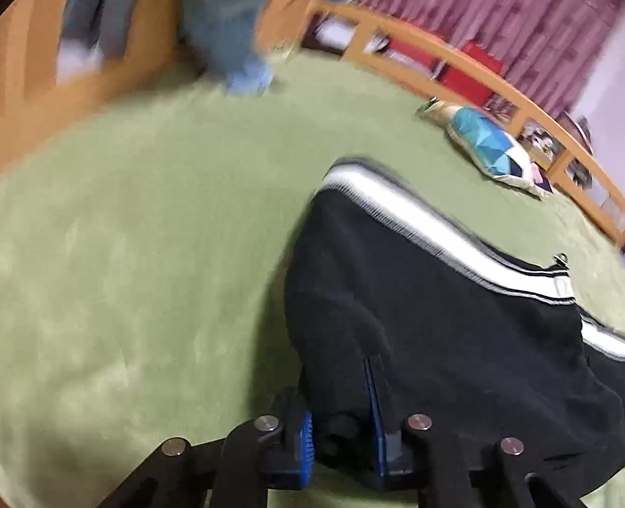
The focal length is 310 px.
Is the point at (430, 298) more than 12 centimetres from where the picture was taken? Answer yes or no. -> yes
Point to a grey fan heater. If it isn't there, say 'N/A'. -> N/A
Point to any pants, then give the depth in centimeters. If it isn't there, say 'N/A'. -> (445, 329), 19.5 centimetres
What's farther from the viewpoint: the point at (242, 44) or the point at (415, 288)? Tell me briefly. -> Probably the point at (242, 44).
